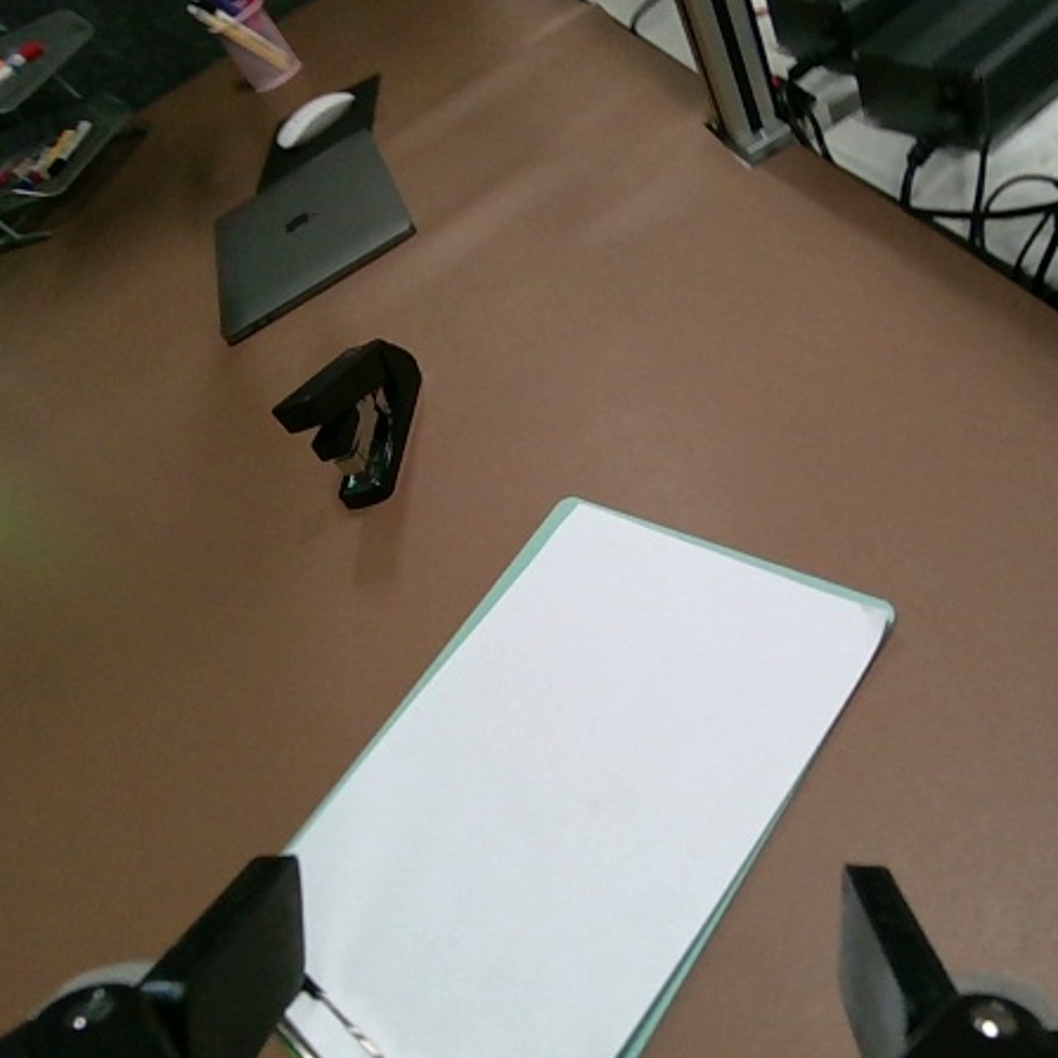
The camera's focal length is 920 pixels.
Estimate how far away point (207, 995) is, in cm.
11.6
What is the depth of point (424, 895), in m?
0.422
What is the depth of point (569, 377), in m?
0.633
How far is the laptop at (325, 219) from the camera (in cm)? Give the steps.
Real size ≈ 21.4 cm
Opposite edges: (218, 286), (390, 179)
Size in the image = √((390 − 218)² + (286 − 179)²) = 203 px
Depth = focal length × real size / size in the image = 920 × 21.4 / 203 = 97.0 cm
